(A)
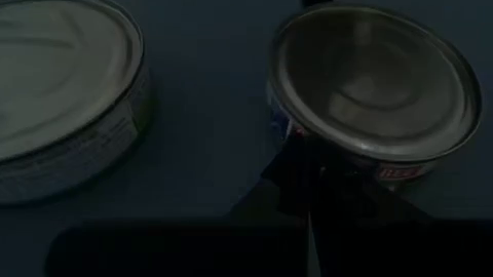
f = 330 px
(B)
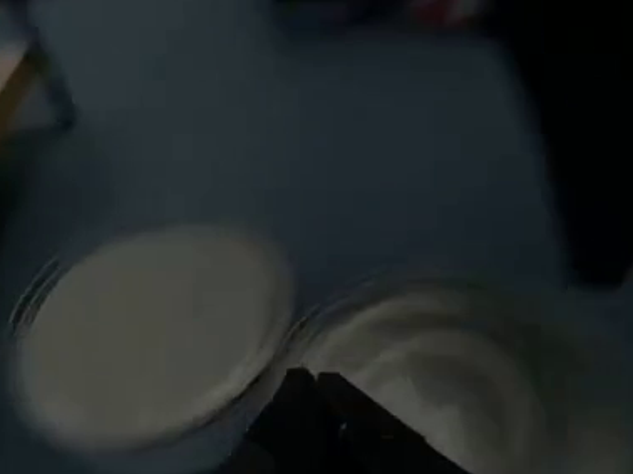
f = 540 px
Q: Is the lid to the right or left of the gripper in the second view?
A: left
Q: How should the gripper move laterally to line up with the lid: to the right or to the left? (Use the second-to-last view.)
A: right
